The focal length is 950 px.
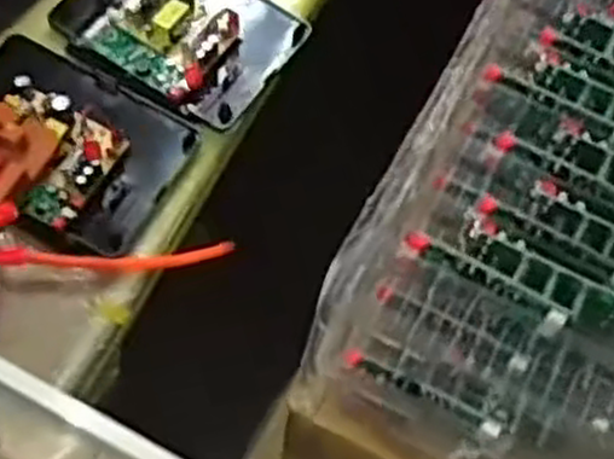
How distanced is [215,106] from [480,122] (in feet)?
0.750

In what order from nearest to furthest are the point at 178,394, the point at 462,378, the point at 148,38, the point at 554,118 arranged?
1. the point at 462,378
2. the point at 554,118
3. the point at 148,38
4. the point at 178,394

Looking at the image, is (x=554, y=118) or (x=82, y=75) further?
(x=82, y=75)

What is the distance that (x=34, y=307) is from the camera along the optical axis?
2.239ft

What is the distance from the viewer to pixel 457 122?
2.063 feet

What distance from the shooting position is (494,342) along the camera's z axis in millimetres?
571

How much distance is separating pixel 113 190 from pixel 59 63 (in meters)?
0.130

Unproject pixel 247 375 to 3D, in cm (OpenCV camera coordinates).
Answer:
(-6.5, 15.8, 102.5)

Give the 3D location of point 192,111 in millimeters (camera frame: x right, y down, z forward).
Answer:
(-91, -94, 753)

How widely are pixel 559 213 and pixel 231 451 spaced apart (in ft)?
1.785

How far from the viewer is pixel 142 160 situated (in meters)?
0.735

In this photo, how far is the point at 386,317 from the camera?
1.897ft

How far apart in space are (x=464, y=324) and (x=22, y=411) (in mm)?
261

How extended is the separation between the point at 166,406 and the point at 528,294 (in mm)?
547

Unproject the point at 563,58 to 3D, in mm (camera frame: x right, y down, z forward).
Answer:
(169, -112, 630)

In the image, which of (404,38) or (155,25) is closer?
(155,25)

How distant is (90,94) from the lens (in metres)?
0.758

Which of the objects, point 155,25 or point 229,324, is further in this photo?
point 229,324

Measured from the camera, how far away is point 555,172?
598mm

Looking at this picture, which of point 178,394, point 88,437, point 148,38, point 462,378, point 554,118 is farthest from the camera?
point 178,394

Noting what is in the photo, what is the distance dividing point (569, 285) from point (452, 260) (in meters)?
0.074

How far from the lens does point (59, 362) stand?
0.666m

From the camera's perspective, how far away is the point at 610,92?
0.620 metres
